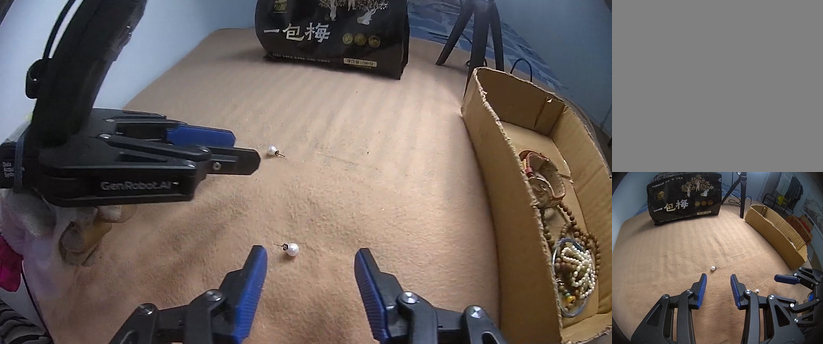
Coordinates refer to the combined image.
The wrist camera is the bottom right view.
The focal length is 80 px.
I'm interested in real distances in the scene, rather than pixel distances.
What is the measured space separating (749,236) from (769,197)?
222.8 centimetres

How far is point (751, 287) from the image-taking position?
14.5cm

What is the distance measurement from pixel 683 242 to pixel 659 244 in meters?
0.068

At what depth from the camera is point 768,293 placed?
14.0 centimetres

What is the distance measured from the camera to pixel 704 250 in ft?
0.582

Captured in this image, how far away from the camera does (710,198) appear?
0.206 meters

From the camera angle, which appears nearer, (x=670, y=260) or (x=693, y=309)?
(x=693, y=309)

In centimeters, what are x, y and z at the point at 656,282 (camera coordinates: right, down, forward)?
(-12.1, 5.3, 12.2)

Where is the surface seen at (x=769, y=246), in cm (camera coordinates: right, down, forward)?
(16.3, -2.9, 21.8)

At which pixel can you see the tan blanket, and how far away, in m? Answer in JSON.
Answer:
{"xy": [678, 251], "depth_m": 0.166}

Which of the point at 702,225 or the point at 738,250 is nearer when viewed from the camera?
the point at 738,250

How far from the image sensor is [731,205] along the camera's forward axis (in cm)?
34.0

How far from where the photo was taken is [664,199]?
0.519ft

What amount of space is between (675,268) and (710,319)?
0.381 feet

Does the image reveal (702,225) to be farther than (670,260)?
Yes

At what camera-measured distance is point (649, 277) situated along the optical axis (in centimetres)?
12.2

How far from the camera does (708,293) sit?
0.429ft

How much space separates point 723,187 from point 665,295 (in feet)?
3.269
